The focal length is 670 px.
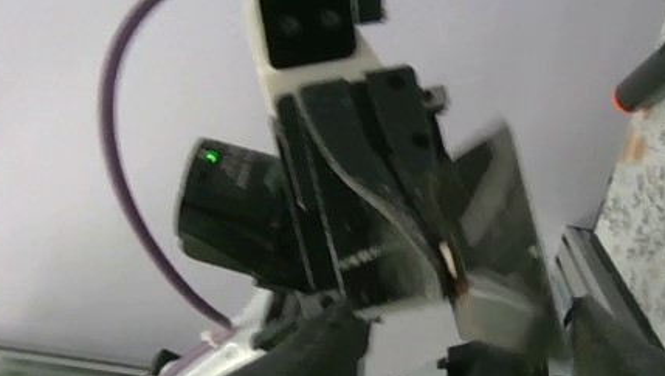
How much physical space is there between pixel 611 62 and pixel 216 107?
1.414 ft

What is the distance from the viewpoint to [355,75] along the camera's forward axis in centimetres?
31.5

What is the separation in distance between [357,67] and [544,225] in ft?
1.730

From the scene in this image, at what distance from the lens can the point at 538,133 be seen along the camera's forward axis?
737 millimetres

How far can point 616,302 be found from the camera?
0.579 m

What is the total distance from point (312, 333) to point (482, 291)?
0.082 m

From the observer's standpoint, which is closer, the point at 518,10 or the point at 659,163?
the point at 659,163

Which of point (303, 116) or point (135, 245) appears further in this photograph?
point (135, 245)

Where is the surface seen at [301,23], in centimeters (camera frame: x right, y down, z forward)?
(-1.2, -7.2, 30.7)

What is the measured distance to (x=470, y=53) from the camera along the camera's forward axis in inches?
28.13

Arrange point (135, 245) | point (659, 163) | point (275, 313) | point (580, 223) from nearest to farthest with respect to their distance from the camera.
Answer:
point (275, 313) → point (659, 163) → point (580, 223) → point (135, 245)

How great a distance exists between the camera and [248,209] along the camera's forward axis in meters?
0.355

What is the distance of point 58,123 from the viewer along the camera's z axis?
0.789 m

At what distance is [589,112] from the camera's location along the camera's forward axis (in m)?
0.722

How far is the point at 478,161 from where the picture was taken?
0.643ft

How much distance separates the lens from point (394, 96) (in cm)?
28.3

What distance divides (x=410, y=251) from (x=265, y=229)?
144 millimetres

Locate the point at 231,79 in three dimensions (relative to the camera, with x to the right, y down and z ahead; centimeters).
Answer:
(-10.1, -11.3, 74.8)

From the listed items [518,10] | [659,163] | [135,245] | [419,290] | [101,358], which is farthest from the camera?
[101,358]

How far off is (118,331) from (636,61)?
694mm

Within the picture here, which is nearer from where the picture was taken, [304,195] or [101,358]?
[304,195]

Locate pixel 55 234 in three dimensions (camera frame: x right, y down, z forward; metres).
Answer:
(-0.310, 0.055, 0.839)

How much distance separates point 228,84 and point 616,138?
0.431 m
